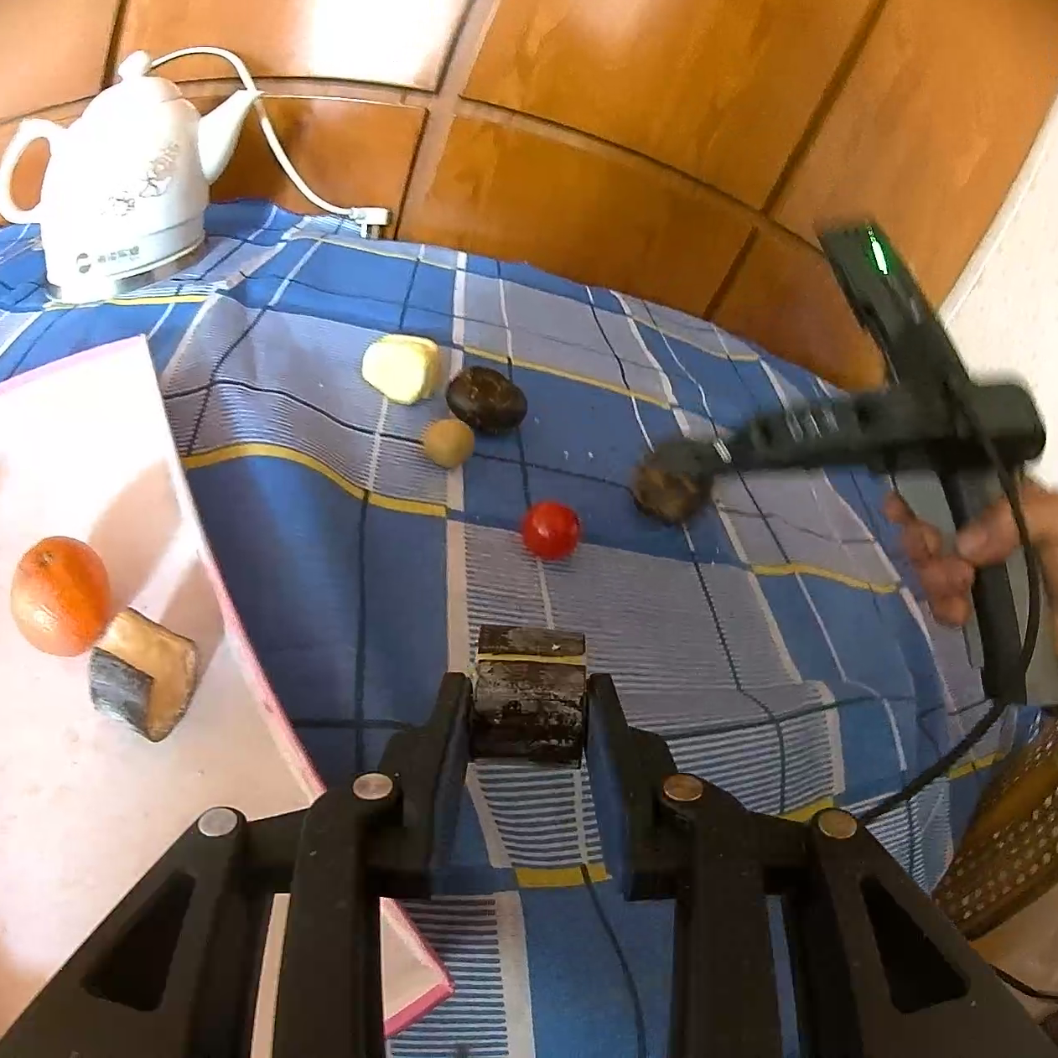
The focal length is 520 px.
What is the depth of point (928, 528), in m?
0.161
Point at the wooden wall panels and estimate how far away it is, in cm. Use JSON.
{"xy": [613, 137], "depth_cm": 39.4}
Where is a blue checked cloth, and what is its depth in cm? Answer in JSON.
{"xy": [697, 640], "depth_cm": 23.2}
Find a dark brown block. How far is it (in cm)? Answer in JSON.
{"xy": [529, 673], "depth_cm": 11.1}
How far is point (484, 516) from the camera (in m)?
0.236
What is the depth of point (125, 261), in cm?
24.6
